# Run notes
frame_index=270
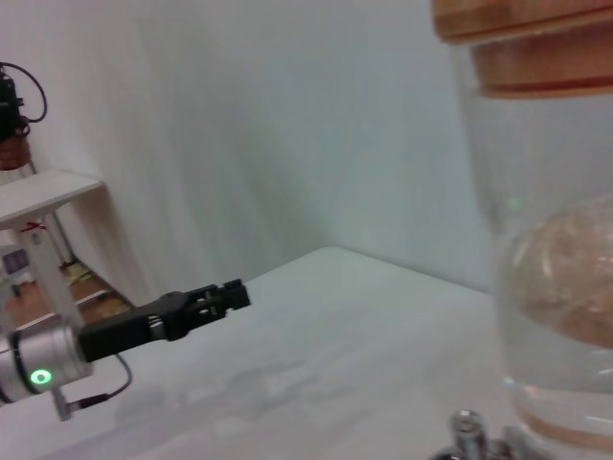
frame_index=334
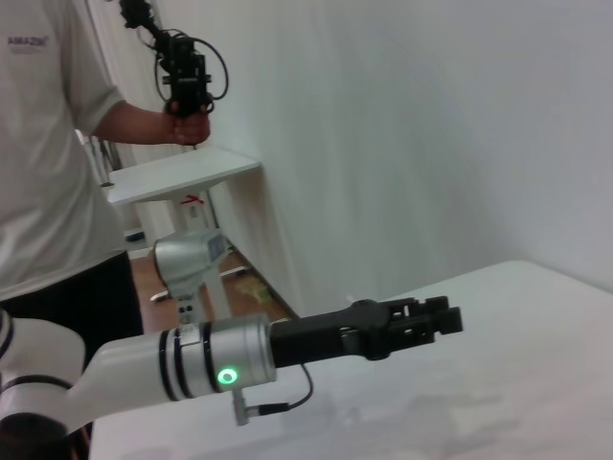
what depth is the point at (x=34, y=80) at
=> 98 cm.
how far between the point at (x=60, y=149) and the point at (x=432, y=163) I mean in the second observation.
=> 65 cm.
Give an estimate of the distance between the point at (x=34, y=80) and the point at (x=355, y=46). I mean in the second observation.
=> 57 cm.
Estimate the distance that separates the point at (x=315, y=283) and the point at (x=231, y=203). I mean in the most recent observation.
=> 110 cm.
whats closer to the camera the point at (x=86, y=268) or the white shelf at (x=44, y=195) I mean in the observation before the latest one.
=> The white shelf at (x=44, y=195).
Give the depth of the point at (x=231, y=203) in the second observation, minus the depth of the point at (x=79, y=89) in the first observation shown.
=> 99 cm.
